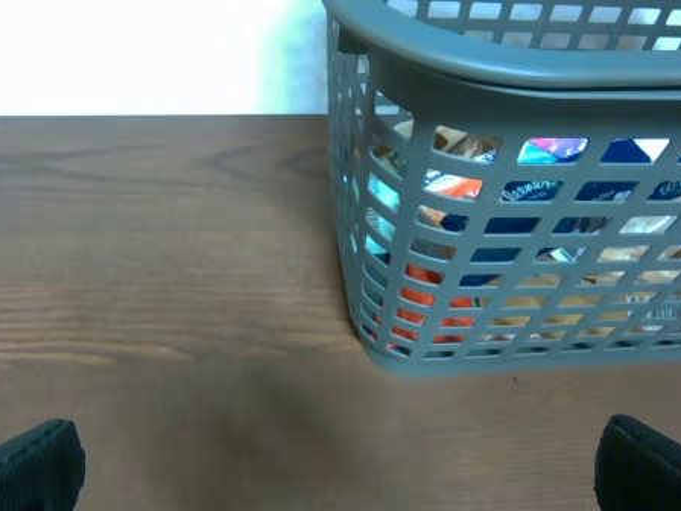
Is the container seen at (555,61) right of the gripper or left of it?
That's right.
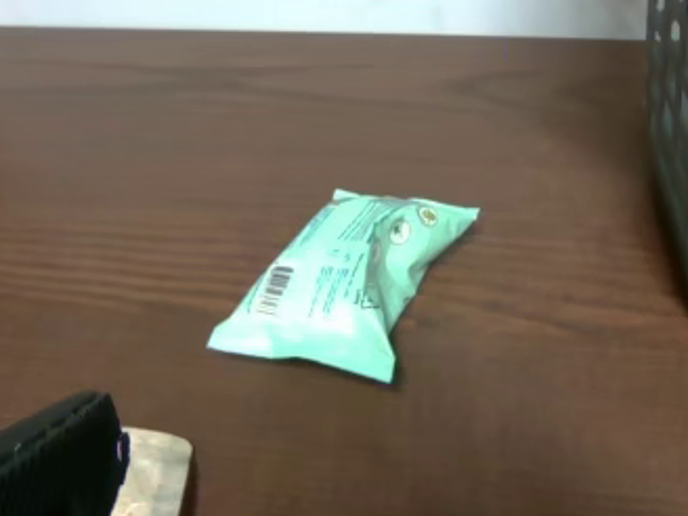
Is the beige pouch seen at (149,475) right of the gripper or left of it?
That's left.
